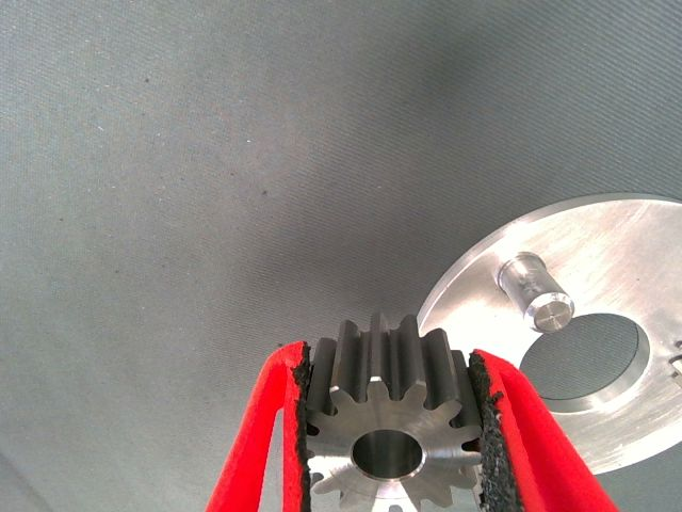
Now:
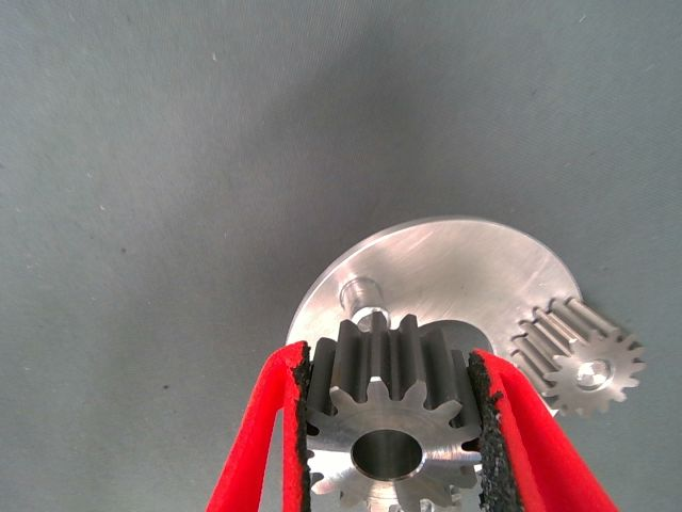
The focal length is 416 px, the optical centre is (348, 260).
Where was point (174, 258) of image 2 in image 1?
[317, 208]
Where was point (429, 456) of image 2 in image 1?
moved
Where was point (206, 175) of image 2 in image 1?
[373, 114]
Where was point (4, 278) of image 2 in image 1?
[134, 210]
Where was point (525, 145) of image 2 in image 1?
out of view
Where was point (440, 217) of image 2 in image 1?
[632, 193]
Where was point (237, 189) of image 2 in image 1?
[405, 134]
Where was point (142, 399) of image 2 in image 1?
[254, 354]
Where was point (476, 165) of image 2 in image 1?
out of view
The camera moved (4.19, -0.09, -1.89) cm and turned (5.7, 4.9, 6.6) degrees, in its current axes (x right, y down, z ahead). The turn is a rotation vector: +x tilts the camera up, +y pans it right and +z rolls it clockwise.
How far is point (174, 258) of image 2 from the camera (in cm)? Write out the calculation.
Same point in image 1: (317, 208)
Lens distortion: small
Corrected for the turn = (317, 208) rotated by (-5.7, -4.9, -6.6) degrees = (278, 255)
Disparity in x = 278 - 174 = 104 px
Pixels from centre = 278 - 348 = -70 px
Depth = (focal length × move right - pixels from centre × move ahead) / disparity = (416 × 4.19 - (-70) × (-1.89)) / 104 = (1743.04 - 132.3) / 104 = 1610.74 / 104 = 15.5 cm
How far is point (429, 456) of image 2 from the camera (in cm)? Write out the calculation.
Same point in image 1: it moved, so can't triangulate
Depth by eye ≈ 8.8 cm
